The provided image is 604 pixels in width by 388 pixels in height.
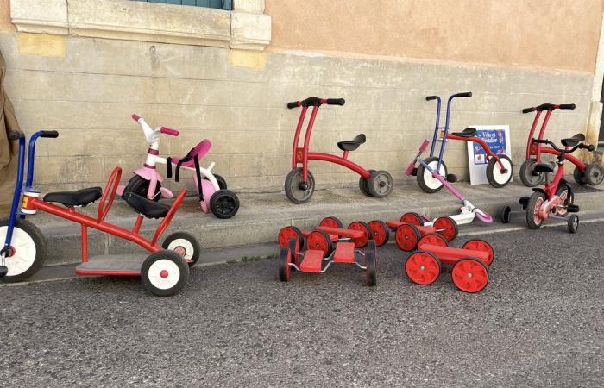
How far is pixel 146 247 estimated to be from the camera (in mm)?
3631

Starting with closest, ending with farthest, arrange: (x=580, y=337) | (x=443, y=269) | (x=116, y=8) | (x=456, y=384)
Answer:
1. (x=456, y=384)
2. (x=580, y=337)
3. (x=443, y=269)
4. (x=116, y=8)

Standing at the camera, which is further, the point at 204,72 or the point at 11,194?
the point at 204,72

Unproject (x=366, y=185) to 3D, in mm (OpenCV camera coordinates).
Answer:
(828, -106, 6355)

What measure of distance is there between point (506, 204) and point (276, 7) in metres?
3.77

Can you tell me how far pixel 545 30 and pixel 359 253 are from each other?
561 cm

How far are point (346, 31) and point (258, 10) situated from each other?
4.13ft

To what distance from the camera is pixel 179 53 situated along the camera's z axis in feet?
18.3

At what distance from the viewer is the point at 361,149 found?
6.86m

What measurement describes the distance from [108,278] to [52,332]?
2.95 ft

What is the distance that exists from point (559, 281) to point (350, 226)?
6.07 ft

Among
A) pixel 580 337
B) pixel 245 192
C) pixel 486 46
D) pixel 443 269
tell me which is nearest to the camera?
pixel 580 337

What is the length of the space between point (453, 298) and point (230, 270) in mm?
1771

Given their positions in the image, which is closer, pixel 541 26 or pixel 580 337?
pixel 580 337

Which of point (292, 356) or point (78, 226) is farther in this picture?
point (78, 226)

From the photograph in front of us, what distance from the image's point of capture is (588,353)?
2.77 metres

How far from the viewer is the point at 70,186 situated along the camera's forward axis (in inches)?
213

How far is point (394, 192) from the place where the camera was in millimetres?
6688

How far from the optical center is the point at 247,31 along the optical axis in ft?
18.9

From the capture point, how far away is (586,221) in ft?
20.1

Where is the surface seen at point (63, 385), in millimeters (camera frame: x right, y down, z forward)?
(-1135, 913, 2348)

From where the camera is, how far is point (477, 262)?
3.58 m

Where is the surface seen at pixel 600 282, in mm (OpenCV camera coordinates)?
(2363, 699, 3900)
